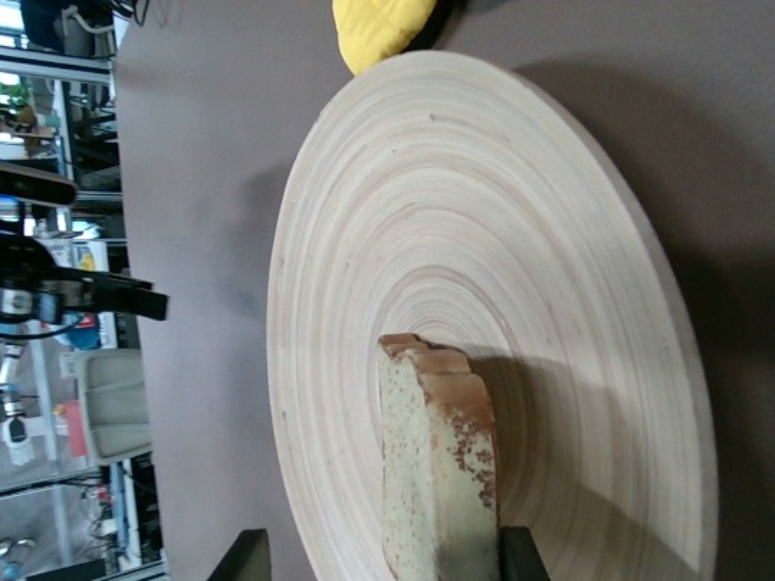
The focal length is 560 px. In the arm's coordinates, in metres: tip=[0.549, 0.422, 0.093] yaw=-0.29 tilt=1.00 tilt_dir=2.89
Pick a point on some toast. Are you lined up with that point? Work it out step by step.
Toast: pixel (439, 475)
Where the gripper would land if it went straight down: (422, 537)
Offset right in the picture ≈ 0.016 m
Offset up in the picture ≈ 0.027 m
Picture right, in the arm's axes = (cos(yaw), sin(yaw)) = (cos(-0.29), sin(-0.29)) = (0.958, -0.286)
Picture up, in the arm's axes = (-sin(yaw), cos(yaw)) = (0.286, 0.958)
Move = offset right × picture right + offset up × picture up = 0.016 × (0.958, -0.286) + 0.027 × (0.286, 0.958) = (0.023, 0.021) m
Target = tip + move = (0.549, 0.422) + (0.023, 0.021) = (0.572, 0.443) m
Length of the move = √(0.023² + 0.021²) = 0.031 m
Lined up (within 0.02 m)? 0.031 ≥ 0.02, so no
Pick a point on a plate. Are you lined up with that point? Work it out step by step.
Plate: pixel (433, 200)
Where the gripper would land if it went straight down: (422, 537)
Offset right in the picture ≈ -0.071 m
Offset up in the picture ≈ 0.110 m
Picture right, in the arm's axes = (cos(yaw), sin(yaw)) = (cos(-0.29), sin(-0.29)) = (0.958, -0.286)
Picture up, in the arm's axes = (-sin(yaw), cos(yaw)) = (0.286, 0.958)
Move = offset right × picture right + offset up × picture up = -0.071 × (0.958, -0.286) + 0.110 × (0.286, 0.958) = (-0.037, 0.126) m
Target = tip + move = (0.549, 0.422) + (-0.037, 0.126) = (0.512, 0.548) m
Length of the move = √((-0.037)² + 0.126²) = 0.131 m
Lined up (within 0.02 m)? 0.131 ≥ 0.02, so no
